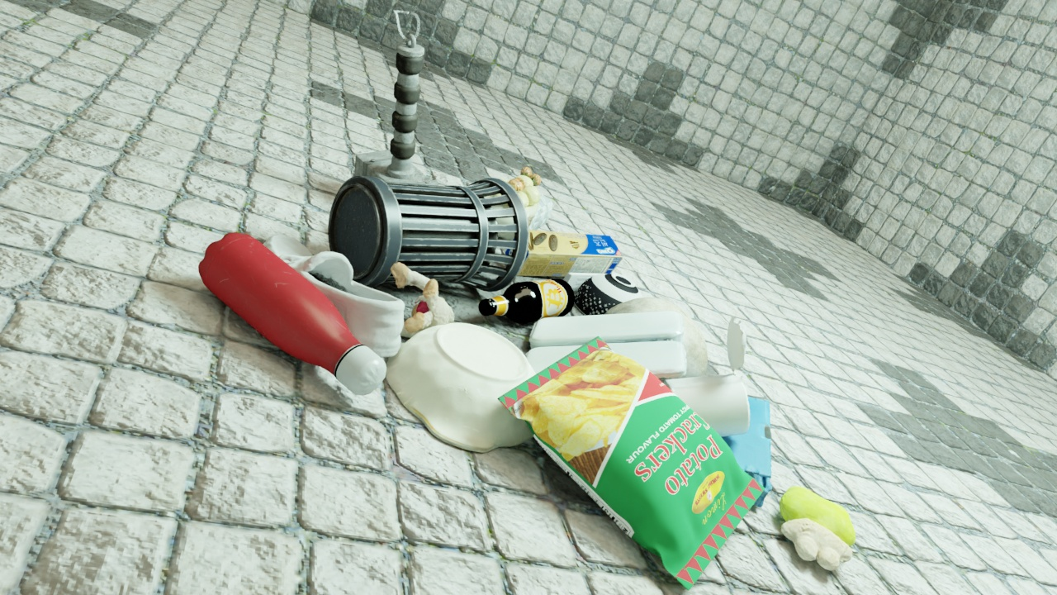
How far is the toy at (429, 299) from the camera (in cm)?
92.4
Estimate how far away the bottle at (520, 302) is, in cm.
107.8
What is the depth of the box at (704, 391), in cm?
92.7
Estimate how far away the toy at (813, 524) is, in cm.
86.3
